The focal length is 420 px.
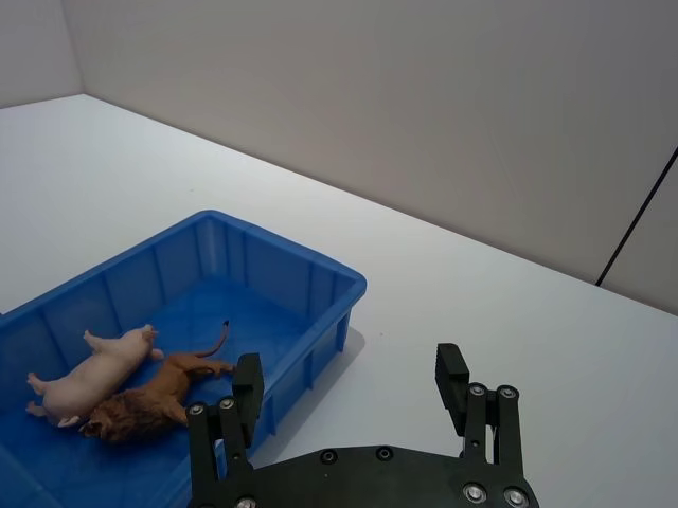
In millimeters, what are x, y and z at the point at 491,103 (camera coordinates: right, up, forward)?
(168, 166, 453)

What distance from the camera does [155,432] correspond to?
276mm

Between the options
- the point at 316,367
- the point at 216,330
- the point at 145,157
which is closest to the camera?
the point at 316,367

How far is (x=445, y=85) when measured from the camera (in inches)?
18.55

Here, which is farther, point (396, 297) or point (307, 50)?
point (307, 50)

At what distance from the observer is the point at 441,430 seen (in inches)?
12.23

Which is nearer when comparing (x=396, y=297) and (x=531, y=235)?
(x=396, y=297)

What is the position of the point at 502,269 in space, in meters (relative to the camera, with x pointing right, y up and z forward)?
(0.191, -0.017, 0.479)

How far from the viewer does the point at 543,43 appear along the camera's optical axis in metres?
0.40

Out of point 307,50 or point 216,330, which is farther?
point 307,50

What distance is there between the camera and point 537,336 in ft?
1.30

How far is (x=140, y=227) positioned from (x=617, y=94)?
51.4cm

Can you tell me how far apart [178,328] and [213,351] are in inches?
1.88

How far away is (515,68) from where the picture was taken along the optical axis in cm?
42.5

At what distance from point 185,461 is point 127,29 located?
73.7 cm

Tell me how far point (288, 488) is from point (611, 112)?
1.469 feet

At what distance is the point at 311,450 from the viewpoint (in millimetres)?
288

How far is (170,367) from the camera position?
0.986 ft

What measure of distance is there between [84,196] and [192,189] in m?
0.13

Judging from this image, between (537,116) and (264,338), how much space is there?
356 mm

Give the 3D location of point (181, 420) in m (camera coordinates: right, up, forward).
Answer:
(-0.103, -0.111, 0.276)

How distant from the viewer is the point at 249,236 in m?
0.37

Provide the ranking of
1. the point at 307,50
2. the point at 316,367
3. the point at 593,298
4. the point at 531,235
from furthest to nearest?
the point at 307,50 > the point at 531,235 > the point at 593,298 > the point at 316,367
